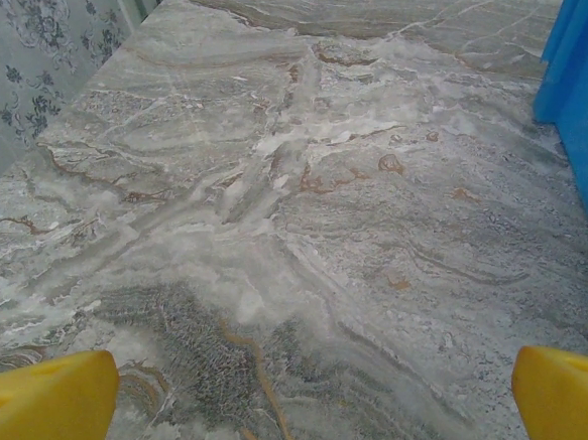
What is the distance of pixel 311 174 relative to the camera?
0.720ft

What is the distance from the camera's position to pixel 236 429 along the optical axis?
142 mm

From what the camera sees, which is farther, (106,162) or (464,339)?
(106,162)

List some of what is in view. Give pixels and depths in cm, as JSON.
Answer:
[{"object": "veined marble table", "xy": [280, 233], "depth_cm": 19.6}]

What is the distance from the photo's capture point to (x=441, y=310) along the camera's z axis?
161 millimetres

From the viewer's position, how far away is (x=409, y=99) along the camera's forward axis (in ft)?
0.829

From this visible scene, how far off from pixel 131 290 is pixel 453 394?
5.66 inches

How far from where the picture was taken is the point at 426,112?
0.796 feet

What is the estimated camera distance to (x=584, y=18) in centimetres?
17.6

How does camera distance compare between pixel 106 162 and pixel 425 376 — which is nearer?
pixel 425 376

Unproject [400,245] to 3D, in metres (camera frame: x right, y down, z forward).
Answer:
(0.050, 0.012, 0.184)

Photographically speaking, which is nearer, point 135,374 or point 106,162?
point 135,374

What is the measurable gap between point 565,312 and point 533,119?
0.126m

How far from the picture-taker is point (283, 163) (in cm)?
22.8

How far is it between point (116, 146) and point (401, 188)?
0.180 m

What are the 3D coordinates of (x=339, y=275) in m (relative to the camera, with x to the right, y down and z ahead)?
(0.020, 0.025, 0.177)

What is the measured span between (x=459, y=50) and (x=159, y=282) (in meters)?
0.257

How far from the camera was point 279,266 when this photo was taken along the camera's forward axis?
184 millimetres
